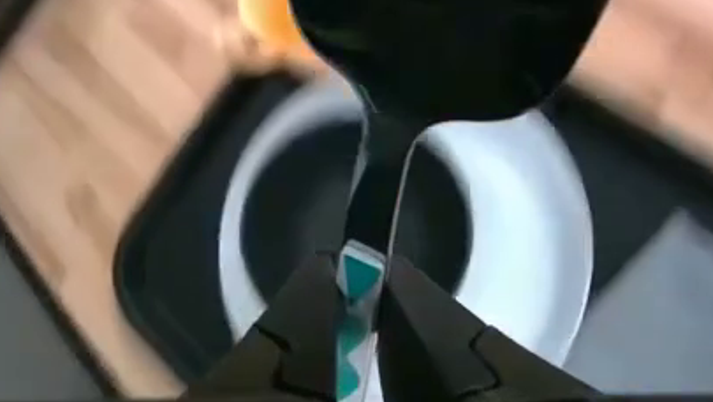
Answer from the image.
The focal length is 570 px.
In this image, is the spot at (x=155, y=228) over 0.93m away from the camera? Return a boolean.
False
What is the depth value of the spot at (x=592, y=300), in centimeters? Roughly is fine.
38cm
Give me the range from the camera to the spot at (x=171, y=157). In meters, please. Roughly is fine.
0.50m
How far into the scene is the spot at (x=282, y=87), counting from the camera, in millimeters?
468mm
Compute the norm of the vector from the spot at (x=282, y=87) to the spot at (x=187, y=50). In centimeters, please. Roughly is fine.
11cm
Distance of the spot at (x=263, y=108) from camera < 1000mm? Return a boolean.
True
